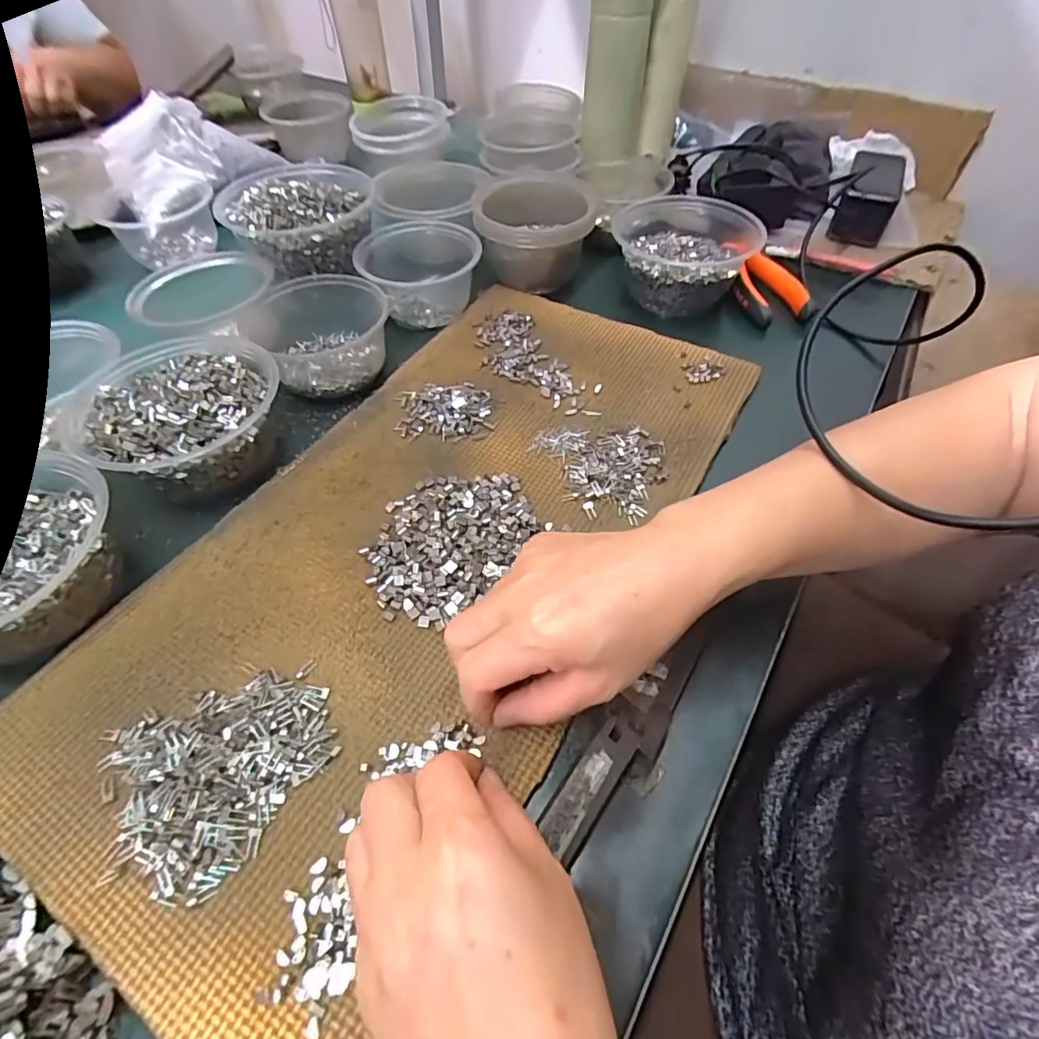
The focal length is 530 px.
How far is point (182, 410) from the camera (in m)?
0.355
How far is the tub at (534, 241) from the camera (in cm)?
53.2
